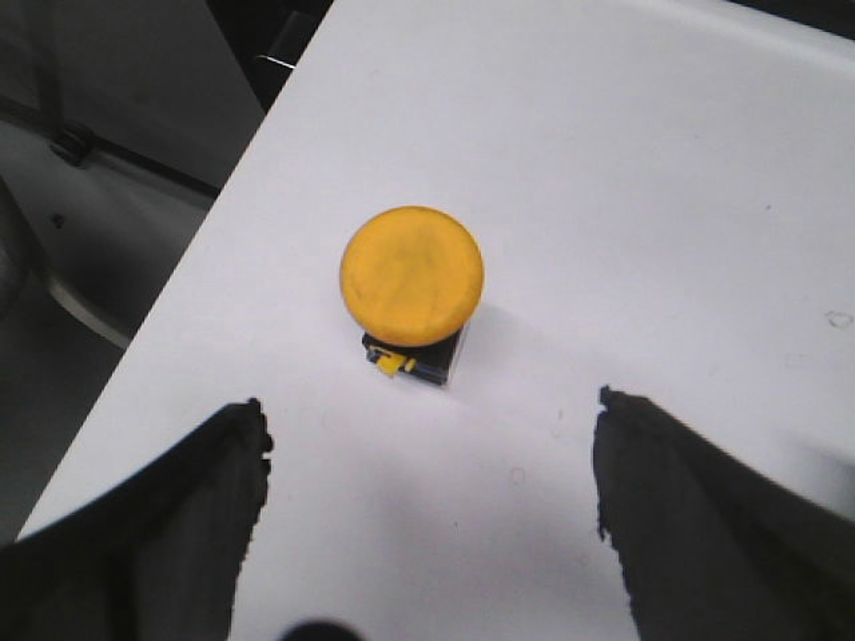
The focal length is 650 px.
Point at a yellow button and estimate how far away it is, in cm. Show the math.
Location: (410, 266)
Edge pixels: (341, 276), (482, 276)
Span in the image = 482 - 341 = 141 px
Real span ~ 3.7 cm
Depth = focal length * real span / span in the image = 650 * 3.7 / 141 = 17.1 cm
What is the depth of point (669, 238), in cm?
24.8
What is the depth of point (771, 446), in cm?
22.4
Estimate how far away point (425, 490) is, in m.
0.226
